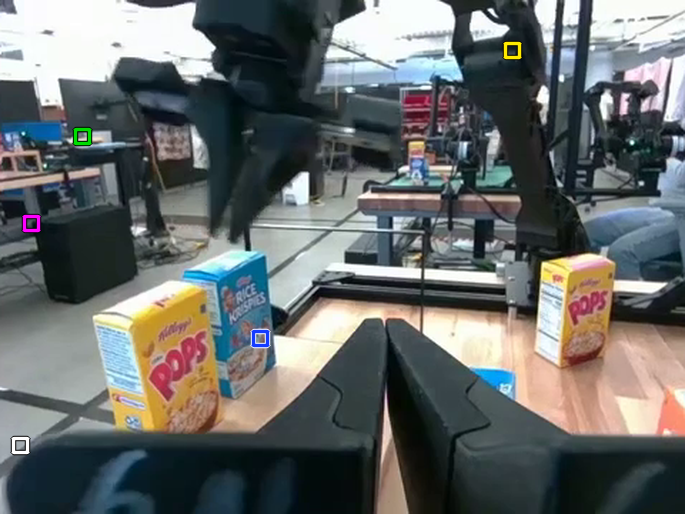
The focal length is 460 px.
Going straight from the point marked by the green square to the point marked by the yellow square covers 477 cm.
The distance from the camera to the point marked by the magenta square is 333 cm.
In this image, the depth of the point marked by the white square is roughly 184 cm.
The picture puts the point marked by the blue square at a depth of 46 cm.
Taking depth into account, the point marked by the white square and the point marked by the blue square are 195 cm apart.
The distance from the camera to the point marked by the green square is 435 cm.
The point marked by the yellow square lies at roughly 47 cm from the camera.
